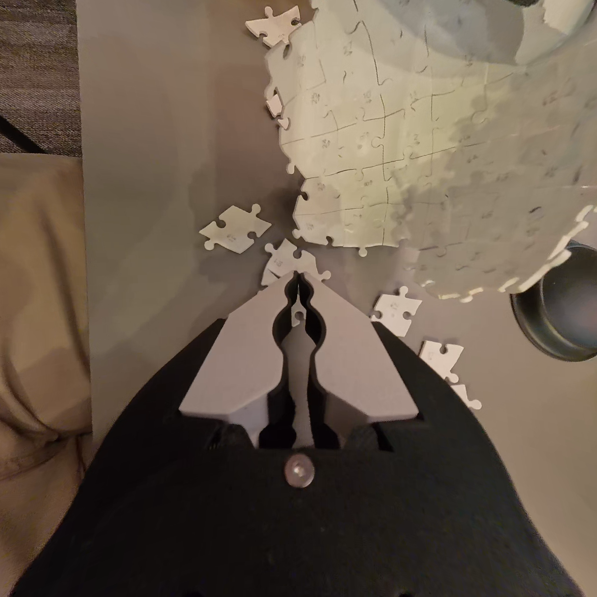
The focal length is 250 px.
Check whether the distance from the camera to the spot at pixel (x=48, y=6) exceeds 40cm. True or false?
True
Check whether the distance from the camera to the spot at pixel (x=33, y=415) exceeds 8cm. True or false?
True
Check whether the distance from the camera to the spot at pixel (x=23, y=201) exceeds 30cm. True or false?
False
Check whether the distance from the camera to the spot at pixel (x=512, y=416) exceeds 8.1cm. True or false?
True
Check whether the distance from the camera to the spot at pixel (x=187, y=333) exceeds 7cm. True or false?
True
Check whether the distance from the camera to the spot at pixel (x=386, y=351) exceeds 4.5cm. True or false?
True
